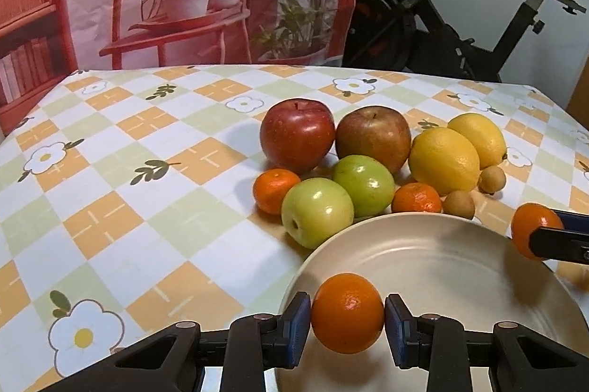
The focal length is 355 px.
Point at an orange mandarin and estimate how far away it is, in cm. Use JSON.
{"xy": [348, 312], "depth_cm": 13.9}
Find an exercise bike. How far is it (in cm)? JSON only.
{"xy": [427, 11], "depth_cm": 115.9}
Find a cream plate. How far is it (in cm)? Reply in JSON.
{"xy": [446, 258], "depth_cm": 24.5}
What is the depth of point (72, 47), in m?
0.52
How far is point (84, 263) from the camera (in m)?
0.20
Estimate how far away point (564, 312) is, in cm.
20.4
